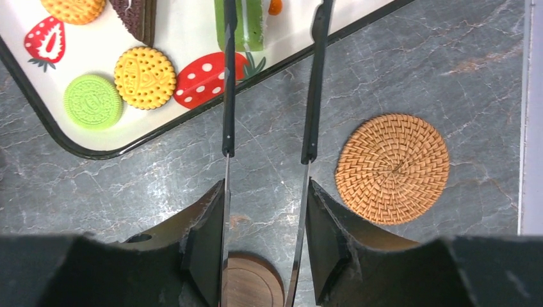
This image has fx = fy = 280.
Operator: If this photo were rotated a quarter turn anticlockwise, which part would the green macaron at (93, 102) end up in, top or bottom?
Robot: Bottom.
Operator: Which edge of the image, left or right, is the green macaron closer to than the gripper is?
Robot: Left.
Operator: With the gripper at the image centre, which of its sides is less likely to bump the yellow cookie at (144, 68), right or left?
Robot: Right.
